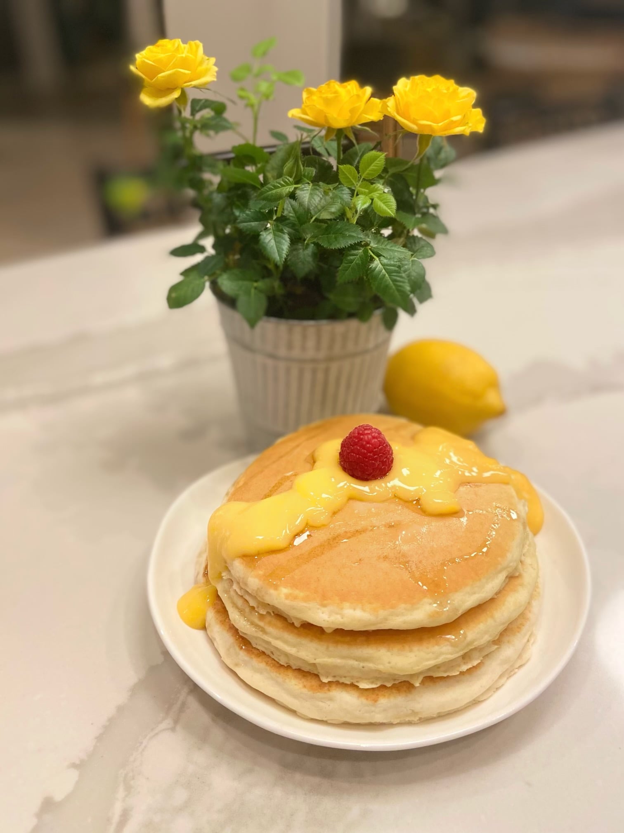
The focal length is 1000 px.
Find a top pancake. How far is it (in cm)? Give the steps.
Pixel: (379, 546)
Endpoints: (230, 561), (519, 556)
Apparent size = sqrt((519 - 230)^2 + (561 - 556)^2) = 289 px
Physical size ≈ 13.2 cm
Depth = focal length * physical size / apparent size = 1000 * 13.2 / 289 = 45.7 cm
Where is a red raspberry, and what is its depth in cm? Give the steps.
Pixel: (366, 453)
Endpoints: (353, 430), (379, 477)
Apparent size = sqrt((379 - 353)^2 + (477 - 430)^2) = 54 px
Physical size ≈ 2.6 cm
Depth = focal length * physical size / apparent size = 1000 * 2.6 / 54 = 48.1 cm
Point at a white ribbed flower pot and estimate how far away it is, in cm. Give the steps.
Pixel: (303, 370)
Endpoints: (235, 378), (385, 361)
Apparent size = sqrt((385 - 235)^2 + (378 - 361)^2) = 151 px
Physical size ≈ 8.6 cm
Depth = focal length * physical size / apparent size = 1000 * 8.6 / 151 = 57.0 cm
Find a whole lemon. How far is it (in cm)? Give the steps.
Pixel: (443, 386)
Endpoints: (386, 369), (504, 404)
Apparent size = sqrt((504 - 386)^2 + (404 - 369)^2) = 123 px
Physical size ≈ 7.6 cm
Depth = focal length * physical size / apparent size = 1000 * 7.6 / 123 = 61.8 cm
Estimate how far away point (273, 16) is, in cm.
61.6
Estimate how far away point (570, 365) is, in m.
0.738
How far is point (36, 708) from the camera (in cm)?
47.5
